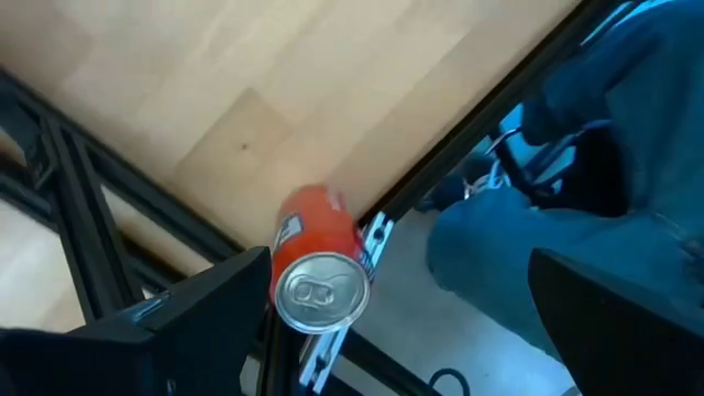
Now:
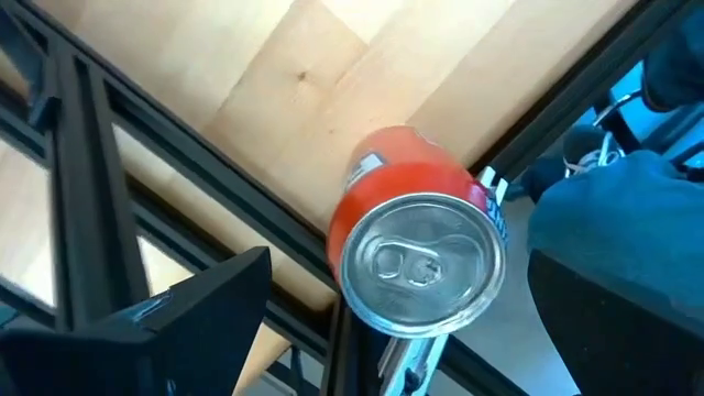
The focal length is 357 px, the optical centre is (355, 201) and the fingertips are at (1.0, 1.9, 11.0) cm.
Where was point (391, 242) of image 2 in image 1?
[306, 279]
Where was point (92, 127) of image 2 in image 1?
[87, 187]
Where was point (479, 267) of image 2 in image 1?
[355, 293]
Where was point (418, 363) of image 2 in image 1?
[326, 350]
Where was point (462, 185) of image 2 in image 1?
[347, 246]
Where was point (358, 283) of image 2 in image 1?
[285, 303]
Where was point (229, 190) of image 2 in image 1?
[184, 228]
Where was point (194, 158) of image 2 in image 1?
[155, 204]
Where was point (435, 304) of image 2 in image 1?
[330, 313]
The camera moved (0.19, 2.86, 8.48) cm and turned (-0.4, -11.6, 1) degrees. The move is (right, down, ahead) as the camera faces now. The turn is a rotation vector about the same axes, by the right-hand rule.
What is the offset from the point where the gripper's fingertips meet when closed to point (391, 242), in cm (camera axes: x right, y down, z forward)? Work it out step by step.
Same point in image 1: (306, 279)
Lens distortion: small
With the camera's turn undone = (306, 279) rotated by (0.4, 11.6, -1) degrees = (380, 276)
Disparity in y = 276 - 242 = 34 px
Pixels from centre = 276 - 201 = 75 px
Depth = (focal length · move down - pixels from centre · move ahead) / disparity = (357 · 2.86 - 75 · 8.48) / 34 = (1021.02 - 636) / 34 = 385.02 / 34 = 11.3 cm
Right of the camera = (x - centre x) · depth / focal length = (391 - 355) · 11.3 / 357 = 1.1 cm
Down from the camera = (y - centre y) · depth / focal length = (242 - 201) · 11.3 / 357 = 1.3 cm
Offset = (right, down, depth) - fingertips = (1.1, 1.3, 11.3) - (1.0, 1.9, 11.0) = (0.1, -0.6, 0.3) cm
Would closing now pinch that exact spot? maybe
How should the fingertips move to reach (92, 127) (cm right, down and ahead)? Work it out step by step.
Same point in image 1: (87, 187)
Lens distortion: small
With the camera's turn undone = (87, 187) rotated by (0.4, 11.6, -1) degrees = (186, 190)
Disparity in x = 186 - 92 = 94 px
Pixels from centre = 186 - 355 = -169 px
Depth = (focal length · move right - pixels from centre · move ahead) / disparity = (357 · 0.19 - (-169) · 8.48) / 94 = (67.83 - (-1433.12)) / 94 = 1500.95 / 94 = 16.0 cm
Right of the camera = (x - centre x) · depth / focal length = (92 - 355) · 16.0 / 357 = -11.8 cm
Down from the camera = (y - centre y) · depth / focal length = (127 - 201) · 16.0 / 357 = -3.3 cm
Offset = (right, down, depth) - fingertips = (-11.8, -3.3, 16.0) - (1.0, 1.9, 11.0) = (-12.8, -5.2, 5.0) cm
Would closing now pinch that exact spot? no
